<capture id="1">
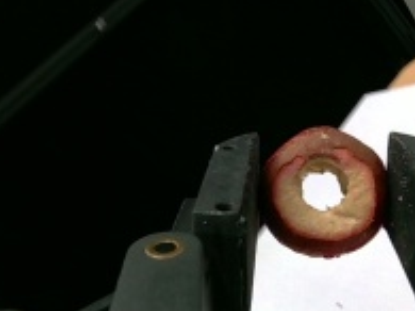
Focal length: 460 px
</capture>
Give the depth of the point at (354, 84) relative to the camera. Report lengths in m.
approximately 1.533 meters
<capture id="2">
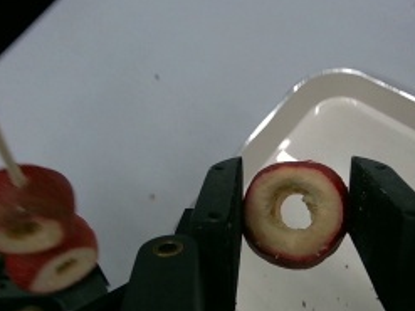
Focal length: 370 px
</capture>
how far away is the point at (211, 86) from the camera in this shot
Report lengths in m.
approximately 0.265 meters
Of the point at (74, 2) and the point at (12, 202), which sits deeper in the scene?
the point at (74, 2)
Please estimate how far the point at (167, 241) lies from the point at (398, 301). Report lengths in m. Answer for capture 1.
approximately 0.290 meters
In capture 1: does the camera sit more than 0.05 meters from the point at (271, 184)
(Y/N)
Y
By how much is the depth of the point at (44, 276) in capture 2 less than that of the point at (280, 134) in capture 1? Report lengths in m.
1.309 meters
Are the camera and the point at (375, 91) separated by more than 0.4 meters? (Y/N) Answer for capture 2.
N
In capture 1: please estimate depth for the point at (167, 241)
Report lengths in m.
approximately 0.071 meters
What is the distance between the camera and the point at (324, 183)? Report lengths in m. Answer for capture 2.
approximately 0.082 meters
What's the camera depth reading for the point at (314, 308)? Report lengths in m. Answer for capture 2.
approximately 0.165 meters
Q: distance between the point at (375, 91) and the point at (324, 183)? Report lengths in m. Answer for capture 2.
approximately 0.126 meters
